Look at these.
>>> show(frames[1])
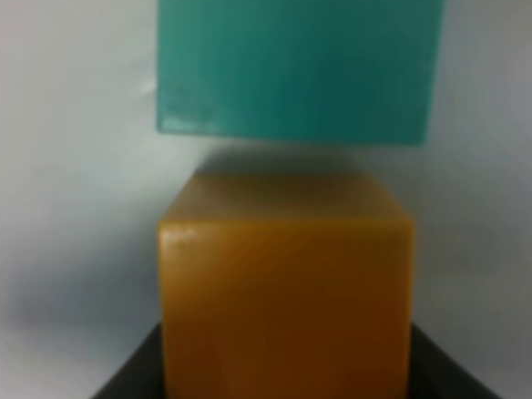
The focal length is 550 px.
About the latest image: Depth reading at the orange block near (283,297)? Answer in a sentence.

The orange block near (283,297) lies at roughly 8.8 cm from the camera.

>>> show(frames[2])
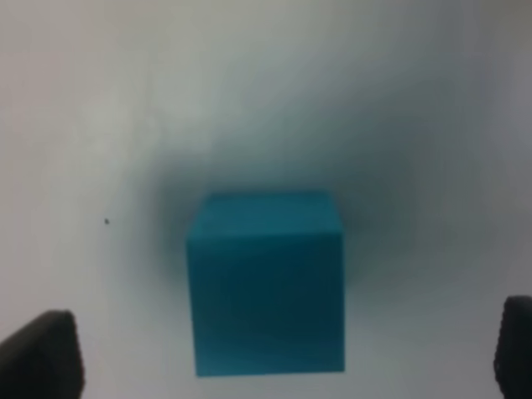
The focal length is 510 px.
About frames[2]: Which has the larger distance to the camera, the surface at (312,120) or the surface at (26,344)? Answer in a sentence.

For the surface at (312,120) versus the surface at (26,344), the deeper object is the surface at (312,120).

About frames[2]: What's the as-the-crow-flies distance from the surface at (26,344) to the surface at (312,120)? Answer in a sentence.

The estimated distance from the surface at (312,120) to the surface at (26,344) is 9.1 cm.

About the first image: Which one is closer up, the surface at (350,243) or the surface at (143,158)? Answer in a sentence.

Of the two, the surface at (350,243) and the surface at (143,158), the one nearest the camera is the surface at (350,243).

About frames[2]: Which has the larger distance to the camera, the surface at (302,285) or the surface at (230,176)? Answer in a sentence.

Comparing the surface at (230,176) and the surface at (302,285), the more distant object is the surface at (230,176).

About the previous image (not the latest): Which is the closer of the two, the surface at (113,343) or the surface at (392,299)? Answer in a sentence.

In the depth comparison of the surface at (113,343) and the surface at (392,299), the closer one is the surface at (392,299).

